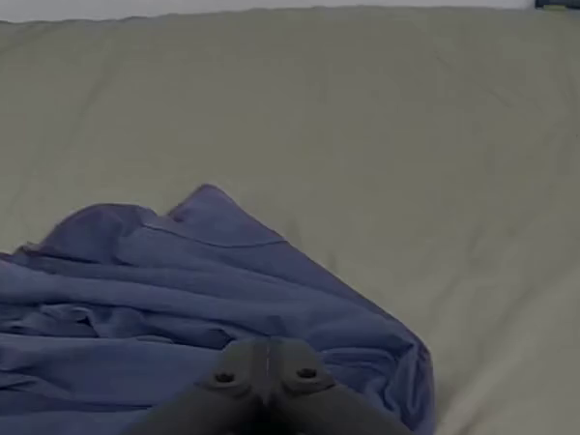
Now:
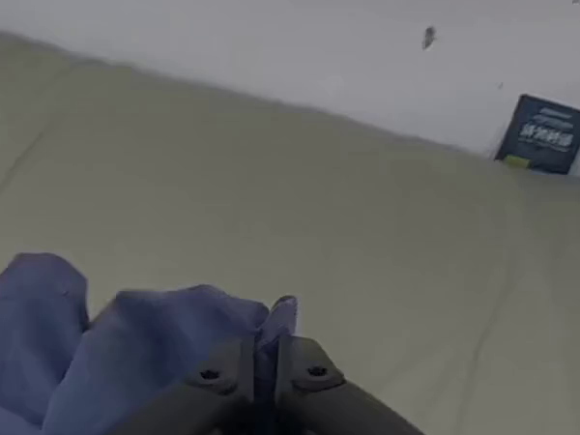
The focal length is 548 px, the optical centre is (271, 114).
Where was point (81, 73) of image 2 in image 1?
[126, 24]
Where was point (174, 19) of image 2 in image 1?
out of view
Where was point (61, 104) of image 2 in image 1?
[117, 46]
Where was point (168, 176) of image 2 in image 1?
[241, 65]
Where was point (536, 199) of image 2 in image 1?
out of view
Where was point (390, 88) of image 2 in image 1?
out of view
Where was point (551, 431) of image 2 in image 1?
out of view
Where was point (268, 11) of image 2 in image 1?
out of view
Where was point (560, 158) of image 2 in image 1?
out of view
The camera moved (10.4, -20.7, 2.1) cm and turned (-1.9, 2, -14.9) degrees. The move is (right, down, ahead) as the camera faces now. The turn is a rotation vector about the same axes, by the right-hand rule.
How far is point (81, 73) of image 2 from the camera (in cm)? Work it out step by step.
Match in image 1: (126, 24)
Lens distortion: too large to triangulate
Depth ≈ 101.7 cm
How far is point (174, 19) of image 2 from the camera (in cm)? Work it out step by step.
Match in image 1: out of view, so can't triangulate
Depth ≈ 111.5 cm
